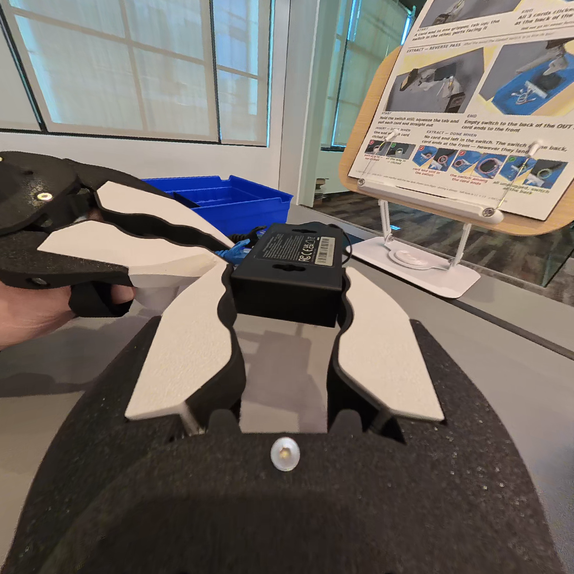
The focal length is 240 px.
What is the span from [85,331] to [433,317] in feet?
1.43

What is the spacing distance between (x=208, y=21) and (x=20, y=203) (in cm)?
343.7

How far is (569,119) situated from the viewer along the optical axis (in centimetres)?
27.3

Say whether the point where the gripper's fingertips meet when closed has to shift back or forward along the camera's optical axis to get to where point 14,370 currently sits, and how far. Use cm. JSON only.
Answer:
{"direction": "forward", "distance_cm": 7.3}

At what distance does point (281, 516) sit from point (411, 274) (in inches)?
18.15

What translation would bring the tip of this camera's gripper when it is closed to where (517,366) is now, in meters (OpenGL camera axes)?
(0.265, -0.102, -0.134)

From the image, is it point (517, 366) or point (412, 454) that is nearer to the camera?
point (412, 454)

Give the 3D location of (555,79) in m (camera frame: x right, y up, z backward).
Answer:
(0.312, 0.242, -0.280)

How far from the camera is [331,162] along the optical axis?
4202 millimetres

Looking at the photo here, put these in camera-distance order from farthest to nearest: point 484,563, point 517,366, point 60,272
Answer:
point 517,366, point 60,272, point 484,563

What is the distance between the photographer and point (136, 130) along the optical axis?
232.1cm

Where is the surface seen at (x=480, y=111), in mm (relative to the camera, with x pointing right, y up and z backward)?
(262, 237, -325)

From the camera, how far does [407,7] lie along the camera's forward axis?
3876mm

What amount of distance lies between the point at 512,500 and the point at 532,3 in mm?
535

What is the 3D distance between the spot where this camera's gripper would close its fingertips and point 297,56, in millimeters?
3775

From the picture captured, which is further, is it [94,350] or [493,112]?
[493,112]

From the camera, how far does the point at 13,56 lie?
1.69 meters

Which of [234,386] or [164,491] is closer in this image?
[164,491]

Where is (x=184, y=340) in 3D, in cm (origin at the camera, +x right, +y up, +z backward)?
(-3.3, -1.8, -7.9)

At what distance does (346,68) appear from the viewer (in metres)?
3.68

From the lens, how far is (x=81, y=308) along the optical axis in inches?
5.37

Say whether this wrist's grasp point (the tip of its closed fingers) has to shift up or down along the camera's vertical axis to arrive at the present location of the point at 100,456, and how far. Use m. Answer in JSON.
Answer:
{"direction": "down", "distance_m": 0.046}

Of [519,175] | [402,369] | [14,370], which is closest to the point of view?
[402,369]

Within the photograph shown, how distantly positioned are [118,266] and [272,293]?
0.258 feet

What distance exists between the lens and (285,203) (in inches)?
17.49

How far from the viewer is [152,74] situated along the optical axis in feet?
7.34

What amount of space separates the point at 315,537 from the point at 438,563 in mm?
19
